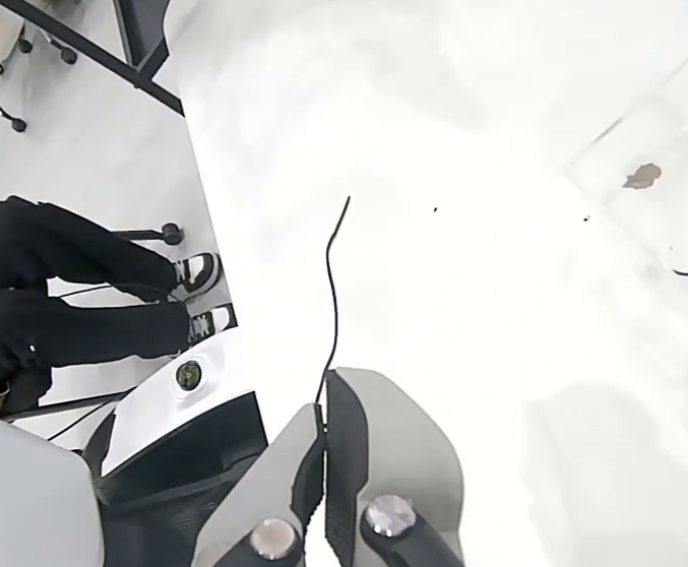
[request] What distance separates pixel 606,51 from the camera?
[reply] Around 249 mm.
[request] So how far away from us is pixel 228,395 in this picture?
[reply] Around 680 mm.
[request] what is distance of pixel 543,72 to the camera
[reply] Around 265 mm.
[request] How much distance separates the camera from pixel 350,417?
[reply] Around 99 mm.
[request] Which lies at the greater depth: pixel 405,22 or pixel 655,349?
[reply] Pixel 405,22.
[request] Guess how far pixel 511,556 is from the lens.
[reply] Around 210 mm.
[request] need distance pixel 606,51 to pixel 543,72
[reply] Around 29 mm.
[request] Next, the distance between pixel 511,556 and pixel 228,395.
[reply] Around 534 mm.
